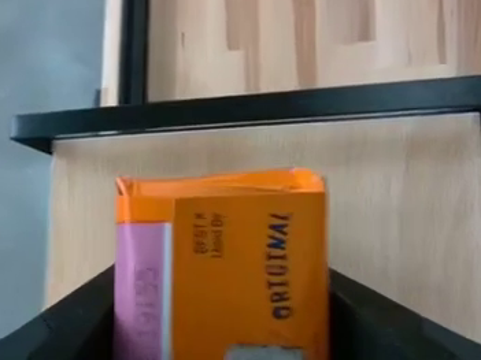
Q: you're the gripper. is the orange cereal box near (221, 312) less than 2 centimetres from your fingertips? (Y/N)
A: N
